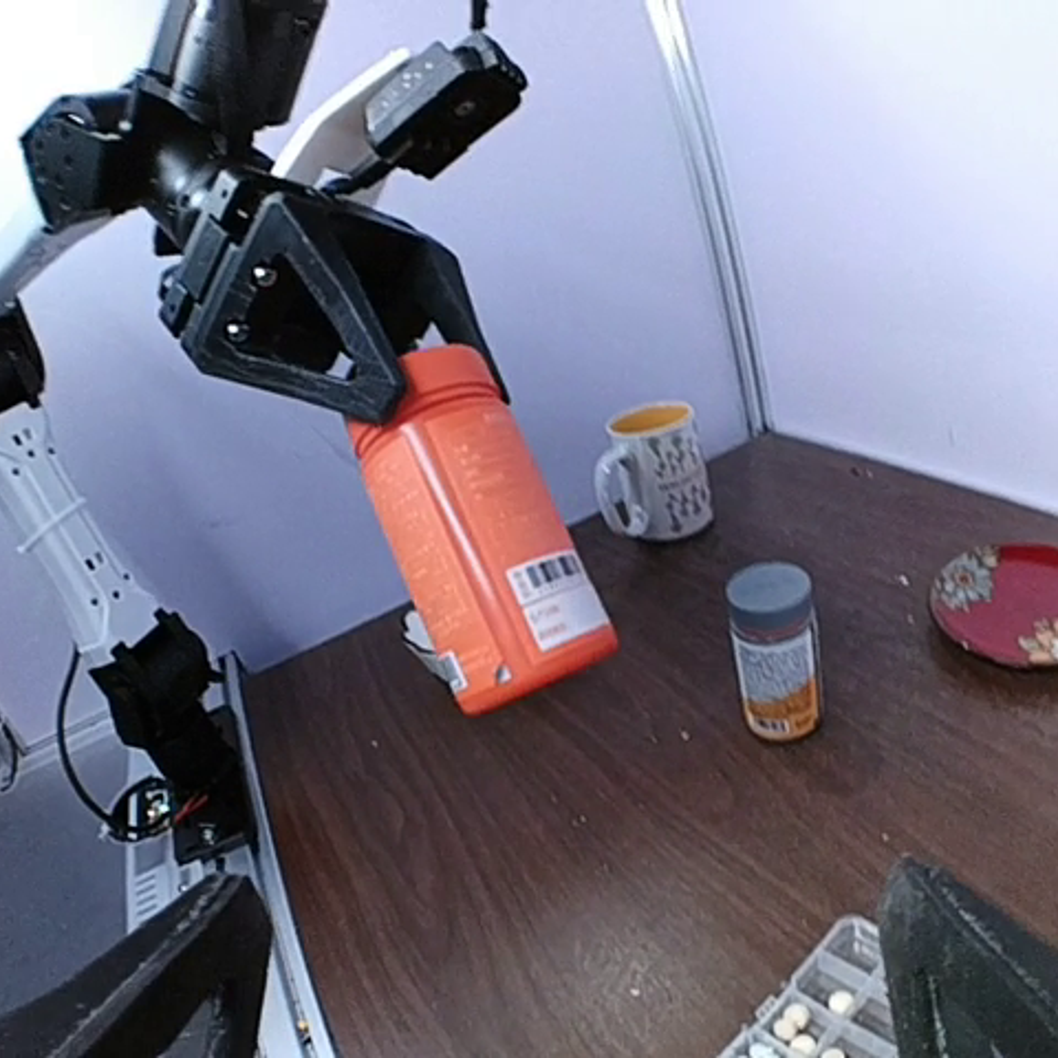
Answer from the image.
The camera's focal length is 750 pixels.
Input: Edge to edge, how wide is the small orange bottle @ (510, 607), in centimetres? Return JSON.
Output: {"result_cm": 4.9}
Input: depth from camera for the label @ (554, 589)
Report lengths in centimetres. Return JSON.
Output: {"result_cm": 20.6}
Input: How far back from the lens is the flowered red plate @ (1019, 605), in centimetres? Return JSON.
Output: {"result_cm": 49.2}
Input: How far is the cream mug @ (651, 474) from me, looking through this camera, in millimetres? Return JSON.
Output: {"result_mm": 705}
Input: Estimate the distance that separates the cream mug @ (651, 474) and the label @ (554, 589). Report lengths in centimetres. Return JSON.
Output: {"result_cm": 51.1}
